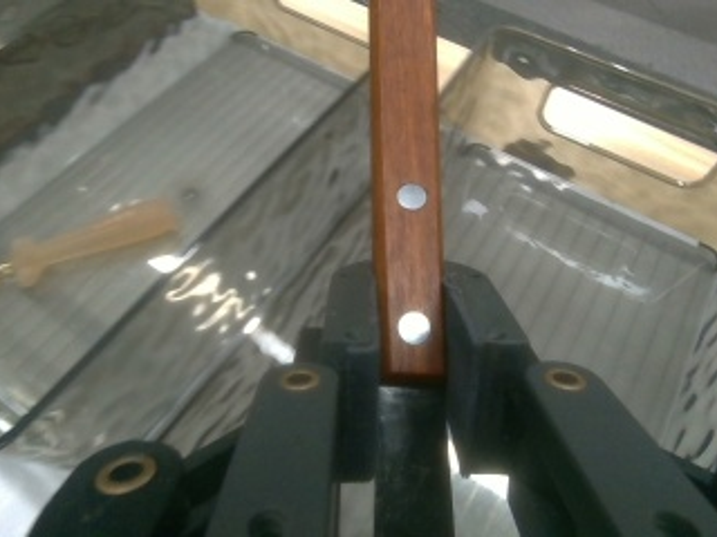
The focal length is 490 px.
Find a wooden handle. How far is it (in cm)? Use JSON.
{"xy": [146, 218], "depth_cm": 24.5}
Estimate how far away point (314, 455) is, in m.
0.054
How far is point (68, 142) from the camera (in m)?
0.273
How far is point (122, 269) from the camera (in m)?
0.247
